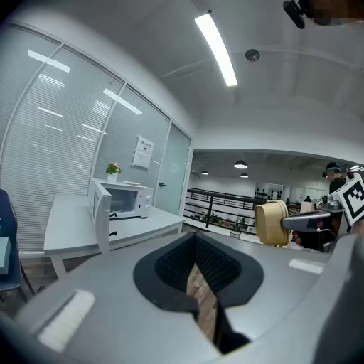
Between point (252, 116) and the microwave near (130, 201), the lens is nearest to the microwave near (130, 201).
The range from the camera to point (290, 131) is 1.56 m.
Between point (259, 234) and point (260, 147), the more distant from the lens is point (260, 147).
Of point (269, 157) and point (189, 226), the more remote from the camera is point (269, 157).
Seen from the camera, point (133, 199) lies at a depth of 0.86 m.
The microwave near (130, 201) and point (290, 131) sit about 3.19 m from each other.
